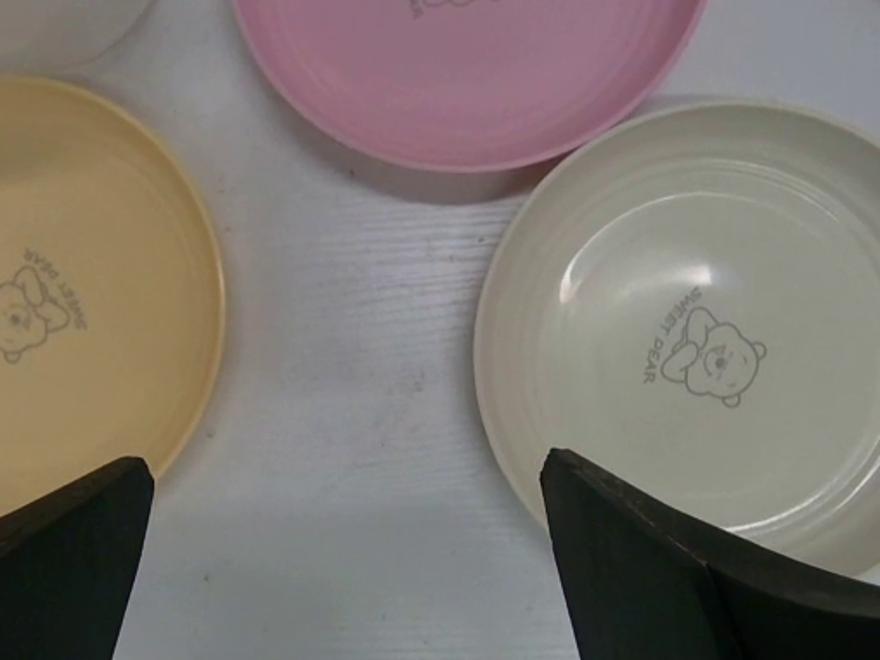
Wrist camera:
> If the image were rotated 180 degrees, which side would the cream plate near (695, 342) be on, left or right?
left
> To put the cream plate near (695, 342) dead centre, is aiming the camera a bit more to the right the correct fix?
yes
